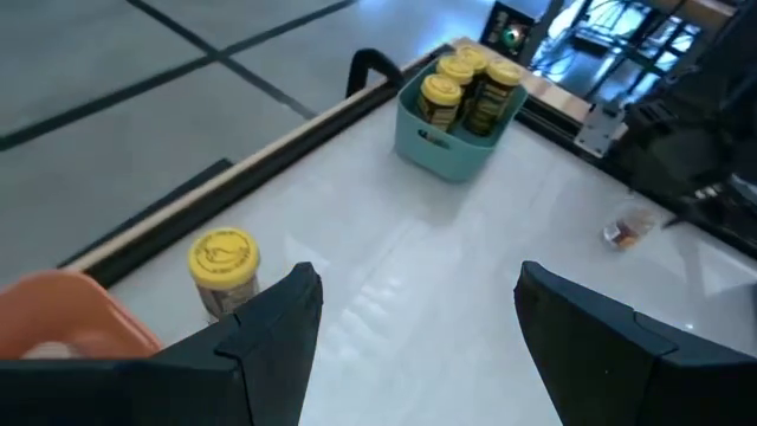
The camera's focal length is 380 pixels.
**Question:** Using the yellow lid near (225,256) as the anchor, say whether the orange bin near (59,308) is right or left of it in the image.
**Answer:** left

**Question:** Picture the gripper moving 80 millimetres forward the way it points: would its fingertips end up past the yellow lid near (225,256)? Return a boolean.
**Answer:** false

